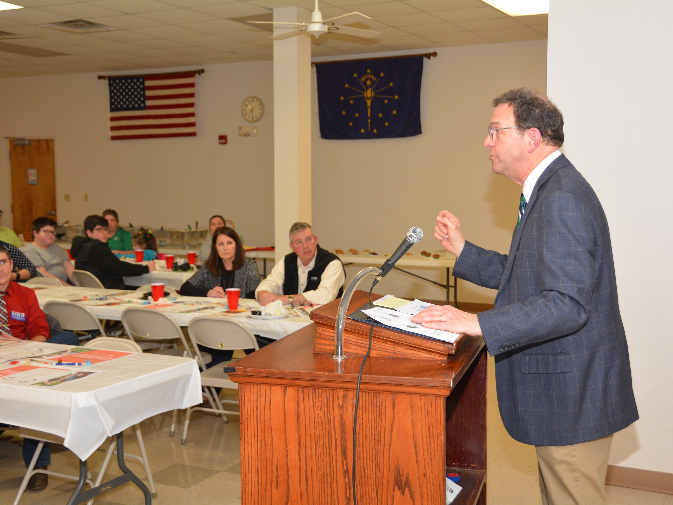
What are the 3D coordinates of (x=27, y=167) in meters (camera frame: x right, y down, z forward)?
(-5.84, -1.60, 11.50)

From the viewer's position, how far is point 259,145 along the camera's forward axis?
9523mm

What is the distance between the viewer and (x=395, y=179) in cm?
879

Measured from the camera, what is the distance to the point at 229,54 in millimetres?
8897

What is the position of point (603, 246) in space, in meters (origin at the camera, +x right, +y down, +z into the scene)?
(0.73, -0.02, 1.64)

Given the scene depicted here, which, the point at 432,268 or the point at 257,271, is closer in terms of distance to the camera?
the point at 257,271

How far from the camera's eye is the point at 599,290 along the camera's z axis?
1.67m

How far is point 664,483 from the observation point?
3078mm

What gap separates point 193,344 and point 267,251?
14.7ft

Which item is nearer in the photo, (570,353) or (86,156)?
(570,353)

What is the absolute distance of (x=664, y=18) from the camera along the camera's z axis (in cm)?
294

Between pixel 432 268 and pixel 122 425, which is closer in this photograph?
pixel 122 425

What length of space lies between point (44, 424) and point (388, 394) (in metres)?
1.60

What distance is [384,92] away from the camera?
861cm

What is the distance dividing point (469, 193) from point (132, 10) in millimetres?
4751

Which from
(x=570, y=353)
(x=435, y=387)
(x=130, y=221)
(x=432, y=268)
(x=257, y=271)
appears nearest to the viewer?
(x=435, y=387)

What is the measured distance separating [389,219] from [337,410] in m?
7.49

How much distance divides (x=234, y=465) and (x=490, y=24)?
580 centimetres

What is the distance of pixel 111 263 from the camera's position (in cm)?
591

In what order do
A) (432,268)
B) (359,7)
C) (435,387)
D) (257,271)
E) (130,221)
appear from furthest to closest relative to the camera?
(130,221) > (432,268) > (359,7) > (257,271) > (435,387)

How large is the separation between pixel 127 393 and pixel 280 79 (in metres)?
4.99

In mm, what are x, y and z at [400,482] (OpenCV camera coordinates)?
(153, 551, 1443)

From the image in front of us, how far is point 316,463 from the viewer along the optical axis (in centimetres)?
150
